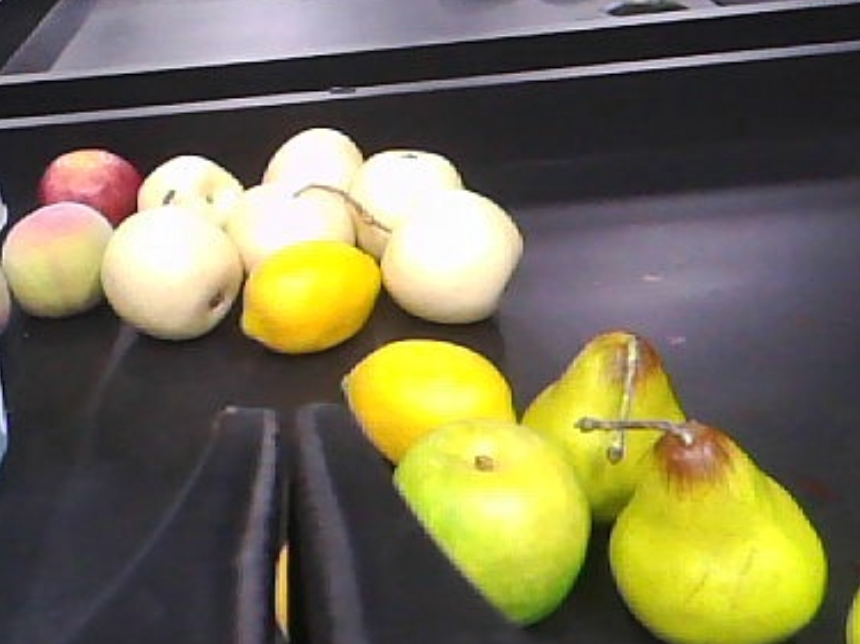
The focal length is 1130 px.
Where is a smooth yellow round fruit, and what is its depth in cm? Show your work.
Pixel: (310, 296)
Opposite edges: (244, 296), (377, 296)
Apparent size = 377 - 244 = 133 px
Real size ≈ 8.0 cm
Distance = focal length * real size / apparent size = 1130 * 8.0 / 133 = 68.0 cm
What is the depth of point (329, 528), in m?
0.091
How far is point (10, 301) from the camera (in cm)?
78.1
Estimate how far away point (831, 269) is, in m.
0.707
